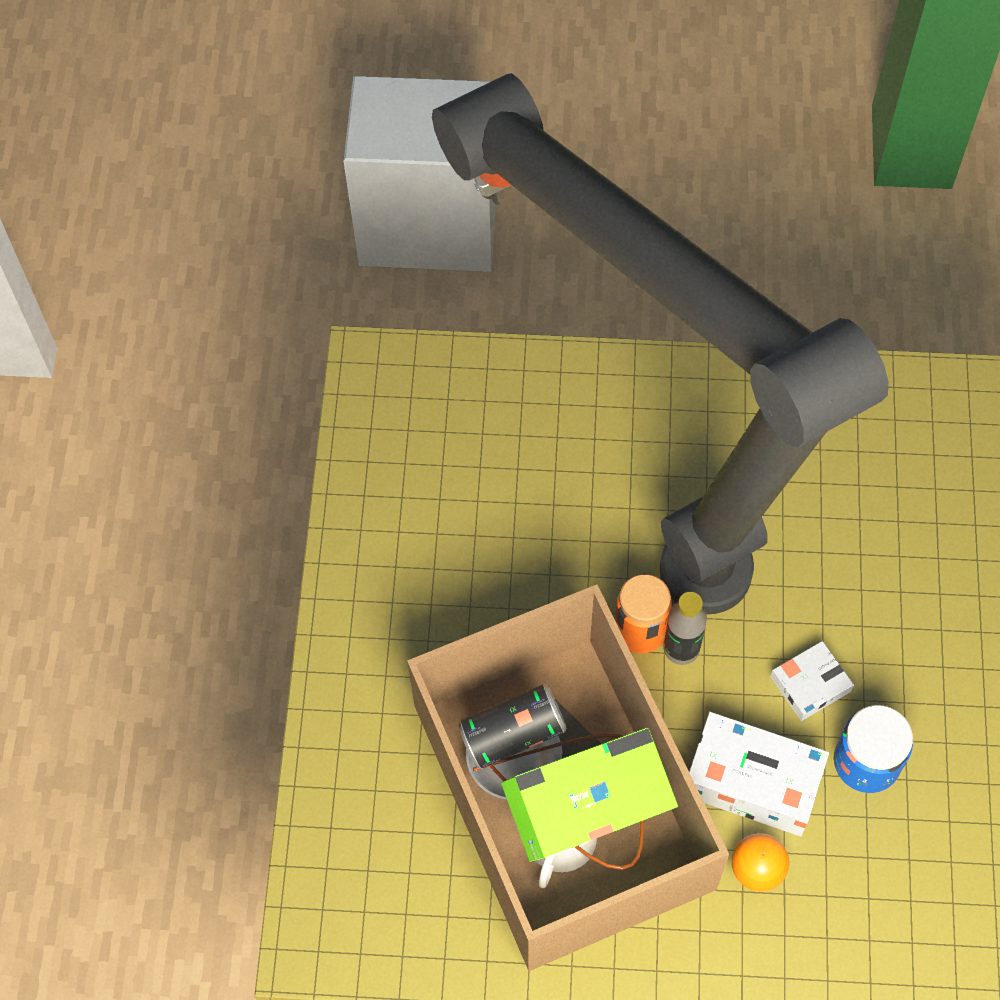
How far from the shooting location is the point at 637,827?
8.085 feet

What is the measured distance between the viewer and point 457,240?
142.99 inches

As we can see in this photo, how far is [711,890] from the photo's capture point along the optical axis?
242.1cm

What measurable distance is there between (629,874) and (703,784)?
0.150m

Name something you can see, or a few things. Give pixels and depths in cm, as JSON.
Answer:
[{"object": "can", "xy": [512, 726], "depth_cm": 236.2}, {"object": "bottle", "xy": [685, 629], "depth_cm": 245.8}]

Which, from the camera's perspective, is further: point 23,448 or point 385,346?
point 23,448

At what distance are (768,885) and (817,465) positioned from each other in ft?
2.032

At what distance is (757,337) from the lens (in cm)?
196.9

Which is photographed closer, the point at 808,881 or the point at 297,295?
the point at 808,881

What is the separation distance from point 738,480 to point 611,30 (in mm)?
2016

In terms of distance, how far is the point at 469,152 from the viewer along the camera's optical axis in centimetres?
229.0

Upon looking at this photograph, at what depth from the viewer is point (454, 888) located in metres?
2.436

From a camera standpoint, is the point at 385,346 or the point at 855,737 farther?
the point at 385,346

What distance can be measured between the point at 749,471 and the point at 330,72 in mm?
2072

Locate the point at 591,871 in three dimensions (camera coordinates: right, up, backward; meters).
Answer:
(0.117, -0.473, -2.440)

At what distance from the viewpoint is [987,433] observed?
2707mm

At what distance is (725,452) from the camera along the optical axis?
2700 millimetres

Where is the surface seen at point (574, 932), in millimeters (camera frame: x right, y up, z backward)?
(89, -519, -2301)
